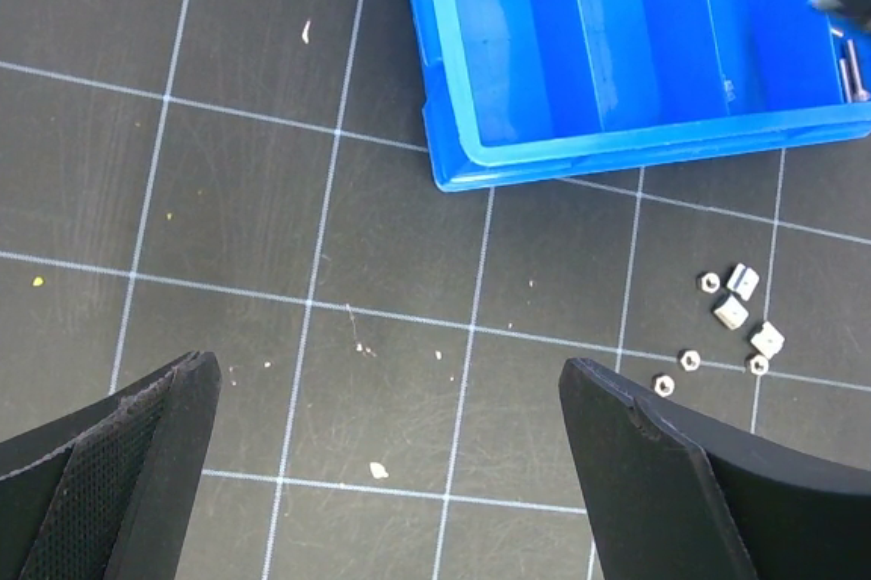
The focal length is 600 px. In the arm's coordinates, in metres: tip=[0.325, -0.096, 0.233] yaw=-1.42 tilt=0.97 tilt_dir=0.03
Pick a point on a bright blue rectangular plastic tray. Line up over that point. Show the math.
Bright blue rectangular plastic tray: at (584, 53)
Spot straight below the gripper: (330, 359)
Gap right in the image ≈ 0.140 m
Gap up in the image ≈ 0.175 m
Image right, in the arm's axes = (cos(yaw), sin(yaw)) = (cos(-1.42), sin(-1.42)) = (0.150, -0.989)
Image up, in the arm's axes = (-sin(yaw), cos(yaw)) = (0.989, 0.150)
Move = gap right × image right + gap up × image up = 0.140 × (0.150, -0.989) + 0.175 × (0.989, 0.150) = (0.194, -0.112) m
New position = tip + move = (0.325, -0.096) + (0.194, -0.112) = (0.519, -0.208) m
Length of the move = √(0.194² + (-0.112)²) = 0.224 m
Lined up before moving (within 0.02 m)? 0.224 ≥ 0.02, so no
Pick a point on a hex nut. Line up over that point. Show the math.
Hex nut: at (758, 364)
Spot straight below the gripper: (330, 359)
Gap right in the image ≈ 0.300 m
Gap up in the image ≈ -0.006 m
Image right, in the arm's axes = (cos(yaw), sin(yaw)) = (cos(-1.42), sin(-1.42)) = (0.150, -0.989)
Image up, in the arm's axes = (-sin(yaw), cos(yaw)) = (0.989, 0.150)
Move = gap right × image right + gap up × image up = 0.300 × (0.150, -0.989) + (-0.006) × (0.989, 0.150) = (0.039, -0.298) m
New position = tip + move = (0.325, -0.096) + (0.039, -0.298) = (0.364, -0.394) m
Length of the move = √(0.039² + (-0.298)²) = 0.301 m
Lined up before moving (within 0.02 m)? 0.301 ≥ 0.02, so no
